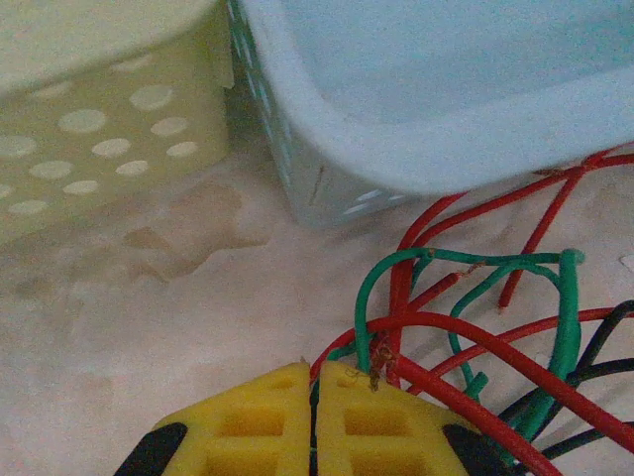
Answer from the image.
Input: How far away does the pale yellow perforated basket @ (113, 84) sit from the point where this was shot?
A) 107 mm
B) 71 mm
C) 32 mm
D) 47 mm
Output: B) 71 mm
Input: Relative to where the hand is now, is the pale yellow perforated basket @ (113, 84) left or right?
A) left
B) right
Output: A) left
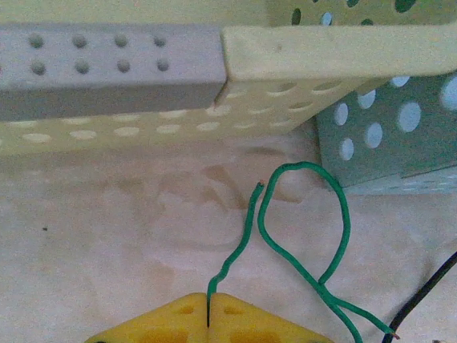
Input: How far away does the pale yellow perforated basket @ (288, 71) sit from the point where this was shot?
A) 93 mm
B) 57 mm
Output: B) 57 mm
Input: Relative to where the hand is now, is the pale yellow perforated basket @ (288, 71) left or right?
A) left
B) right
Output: B) right
